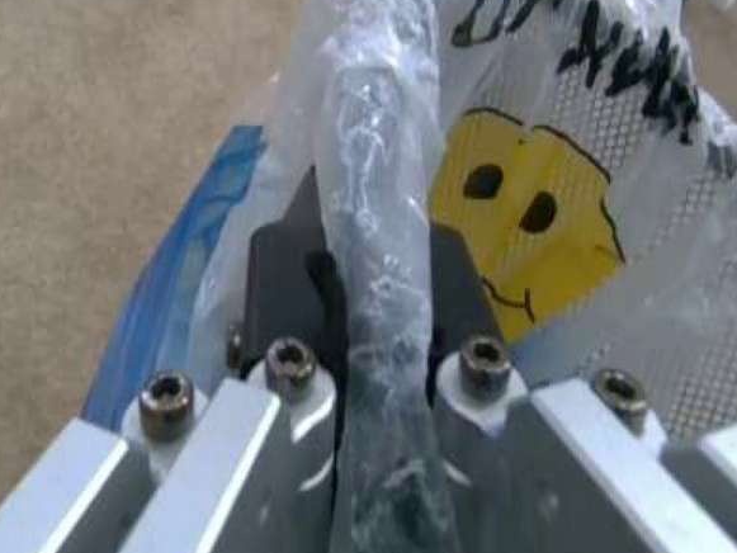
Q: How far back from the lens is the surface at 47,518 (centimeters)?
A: 6.9 centimeters.
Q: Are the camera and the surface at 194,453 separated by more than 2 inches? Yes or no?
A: Yes.
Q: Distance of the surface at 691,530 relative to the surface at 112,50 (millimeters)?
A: 591 millimeters.
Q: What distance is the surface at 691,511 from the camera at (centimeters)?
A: 7.2 centimeters.
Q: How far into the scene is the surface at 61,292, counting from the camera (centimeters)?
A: 43.2 centimeters.
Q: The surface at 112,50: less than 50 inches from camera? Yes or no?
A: Yes.
